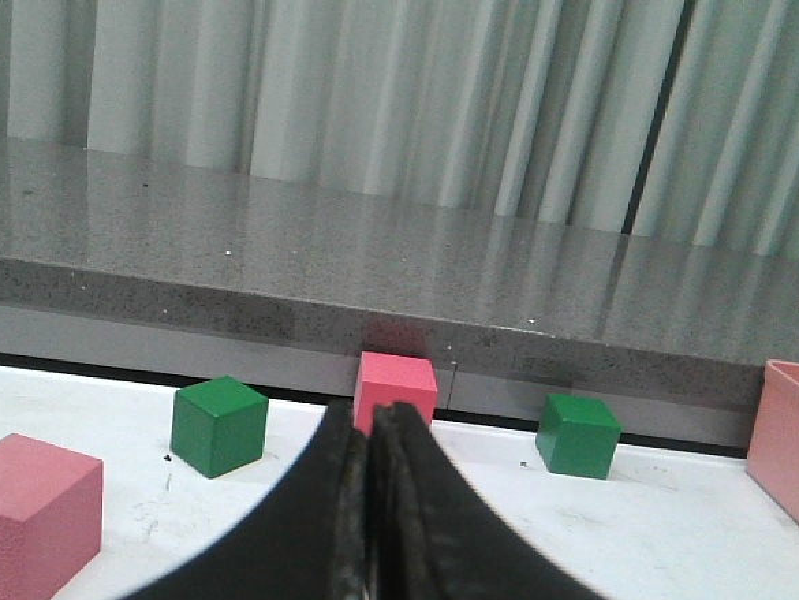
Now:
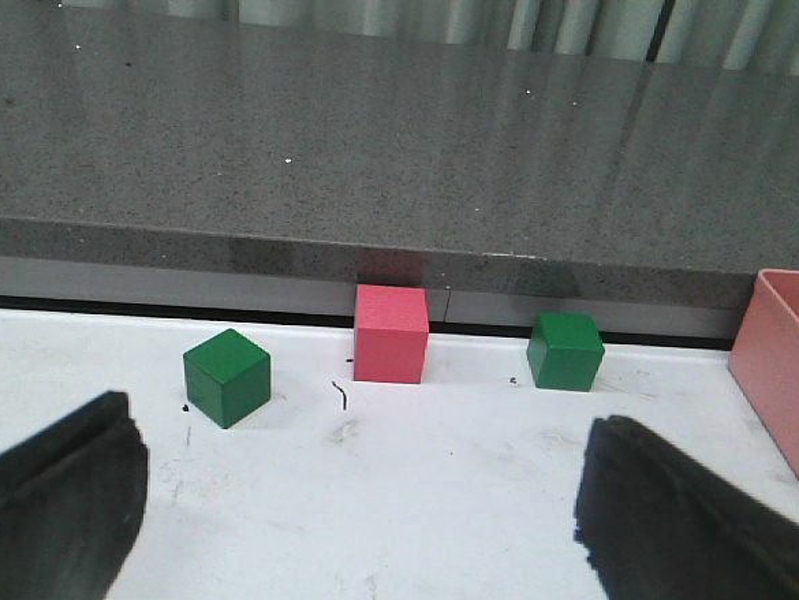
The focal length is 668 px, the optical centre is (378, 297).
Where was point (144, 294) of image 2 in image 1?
[134, 356]
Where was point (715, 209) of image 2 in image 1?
[711, 322]
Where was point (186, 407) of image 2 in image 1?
[168, 457]
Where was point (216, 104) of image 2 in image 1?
[226, 214]
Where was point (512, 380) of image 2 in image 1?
[523, 464]
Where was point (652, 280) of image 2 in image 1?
[661, 368]
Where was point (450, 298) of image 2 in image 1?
[454, 381]
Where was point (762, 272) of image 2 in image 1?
[771, 362]
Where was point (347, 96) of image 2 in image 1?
[350, 223]
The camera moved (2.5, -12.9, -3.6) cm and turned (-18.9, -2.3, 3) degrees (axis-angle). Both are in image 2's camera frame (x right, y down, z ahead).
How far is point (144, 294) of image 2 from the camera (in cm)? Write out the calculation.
In image 1: (134, 356)
Lens distortion: small
Without the rotation = (134, 356) rotated by (18.9, 2.3, -3) degrees = (157, 145)
Shift in y = 145 − 294 = -149 px
Pixels from centre = 145 − 297 = -152 px
Depth = (focal length × move down − pixels from centre × move ahead) ÷ shift = (668 × (-12.9) − (-152) × (-3.6)) ÷ (-149) = (-8617.2 − 547.2) ÷ (-149) = -9164.4 ÷ (-149) = 61.5 cm
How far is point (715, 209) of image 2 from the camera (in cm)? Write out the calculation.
In image 1: (711, 322)
Lens distortion: small
Without the rotation = (711, 322) rotated by (18.9, 2.3, -3) degrees = (758, 74)
Shift in y = 74 − 209 = -135 px
Pixels from centre = 74 − 297 = -223 px
Depth = (focal length × move down − pixels from centre × move ahead) ÷ shift = (668 × (-12.9) − (-223) × (-3.6)) ÷ (-135) = (-8617.2 − 802.8) ÷ (-135) = -9420 ÷ (-135) = 69.8 cm
